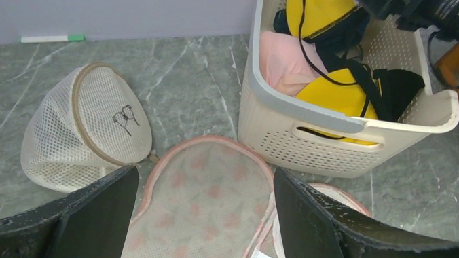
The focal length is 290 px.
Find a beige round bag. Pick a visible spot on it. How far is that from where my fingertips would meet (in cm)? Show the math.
Where the fingertips would meet: at (205, 172), depth ≈ 14.9 cm
Beige round bag: at (89, 132), depth ≈ 37.7 cm
Forward = object depth - fingertip depth = 37.7 - 14.9 = 22.8 cm
Right of the fingertips ≈ -15.9 cm
Down from the fingertips ≈ -2.5 cm
Straight-line distance = √(forward² + right² + down²) = √(22.8² + (-15.9)² + (-2.5)²) = 27.9 cm
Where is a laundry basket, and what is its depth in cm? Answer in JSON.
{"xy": [278, 119], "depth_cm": 37.7}
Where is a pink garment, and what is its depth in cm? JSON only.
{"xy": [288, 73], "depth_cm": 44.7}
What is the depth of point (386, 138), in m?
0.363
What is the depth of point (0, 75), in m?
0.539
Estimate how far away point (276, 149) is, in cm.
45.1
